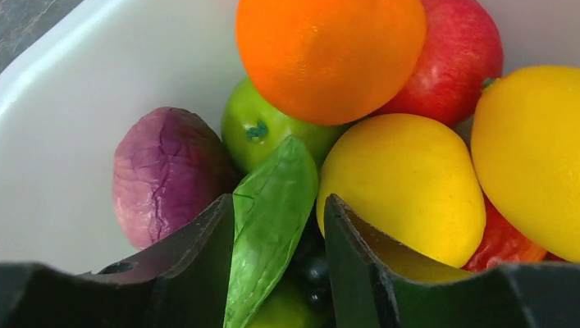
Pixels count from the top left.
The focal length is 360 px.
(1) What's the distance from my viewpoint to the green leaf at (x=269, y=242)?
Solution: 5.9 in
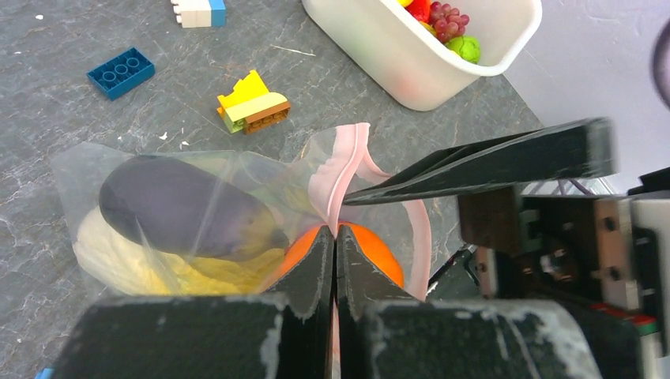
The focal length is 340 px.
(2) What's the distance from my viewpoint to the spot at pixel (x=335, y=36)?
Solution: 20.7 in
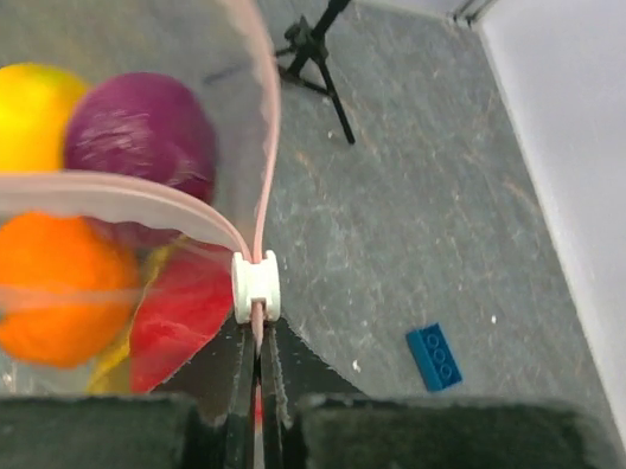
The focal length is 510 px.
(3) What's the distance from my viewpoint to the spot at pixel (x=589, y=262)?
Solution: 27.9 in
